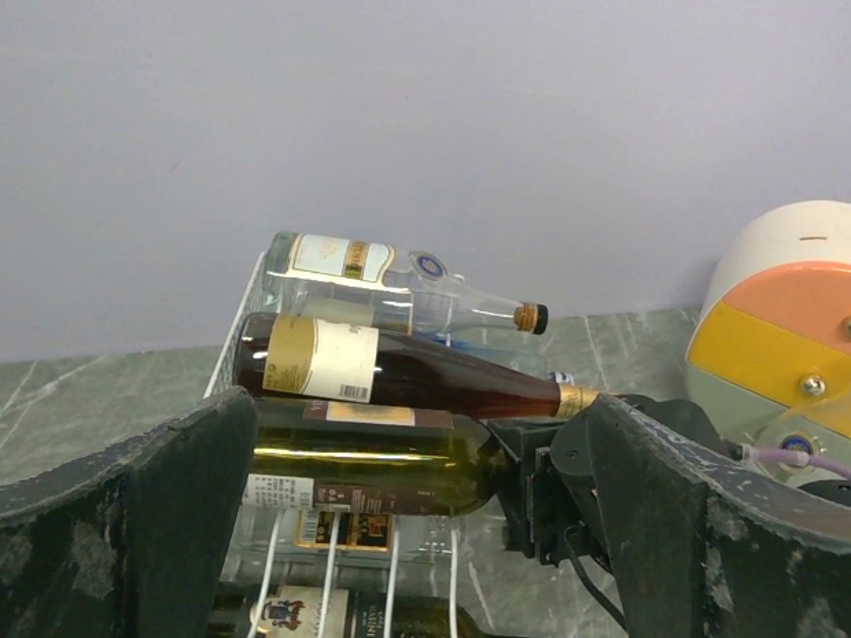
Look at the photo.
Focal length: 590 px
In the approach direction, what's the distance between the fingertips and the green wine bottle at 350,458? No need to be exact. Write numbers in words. ninety-nine millimetres
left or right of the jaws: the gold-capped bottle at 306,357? left
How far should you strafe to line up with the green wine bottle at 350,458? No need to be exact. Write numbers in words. left by fifty-six millimetres
